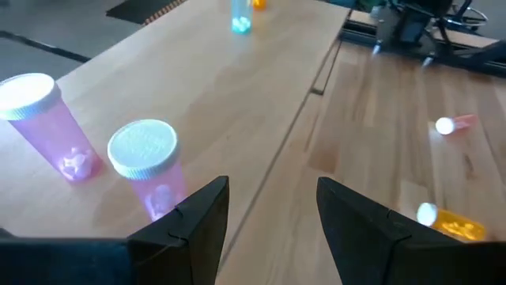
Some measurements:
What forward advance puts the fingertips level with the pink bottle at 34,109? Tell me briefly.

Estimated 14 millimeters.

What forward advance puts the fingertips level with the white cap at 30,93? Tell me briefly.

Estimated 18 millimeters.

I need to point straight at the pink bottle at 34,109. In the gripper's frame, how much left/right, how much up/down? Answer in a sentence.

Shift 108 millimeters to the left and 32 millimeters up.

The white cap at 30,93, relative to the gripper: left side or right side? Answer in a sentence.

I'm going with left.

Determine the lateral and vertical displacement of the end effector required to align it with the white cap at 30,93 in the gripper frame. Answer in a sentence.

To center the white cap at 30,93 on the tool axis, the gripper moves 111 millimeters to the left and 38 millimeters up.

